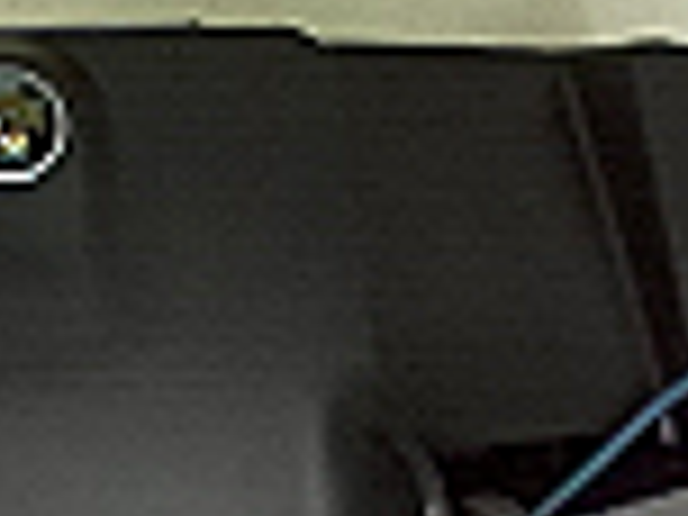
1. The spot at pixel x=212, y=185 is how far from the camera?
It's 404 mm away.
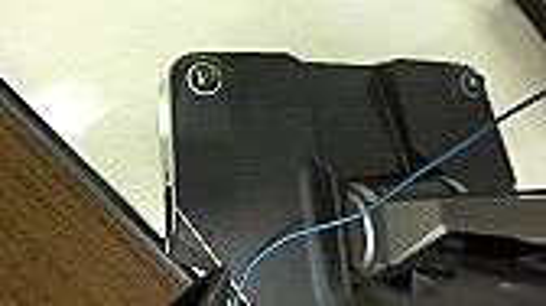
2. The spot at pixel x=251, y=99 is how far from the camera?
It's 464 mm away.
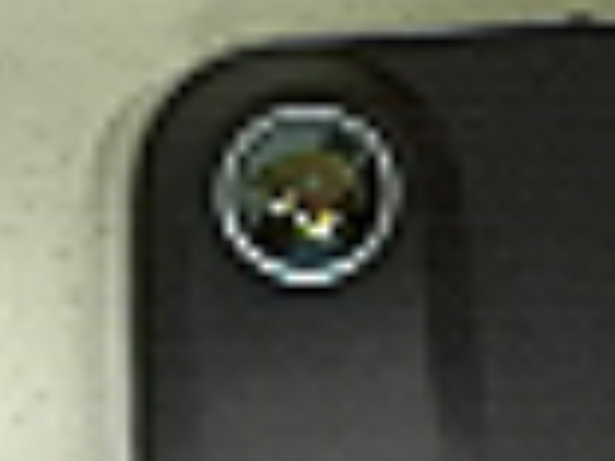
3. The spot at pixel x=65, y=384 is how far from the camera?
It's 624 mm away.
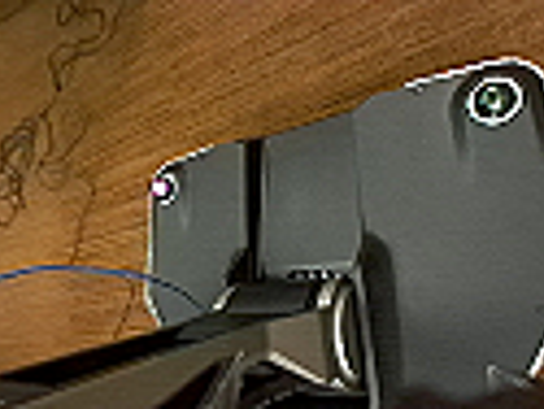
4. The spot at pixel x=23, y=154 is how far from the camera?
It's 1370 mm away.
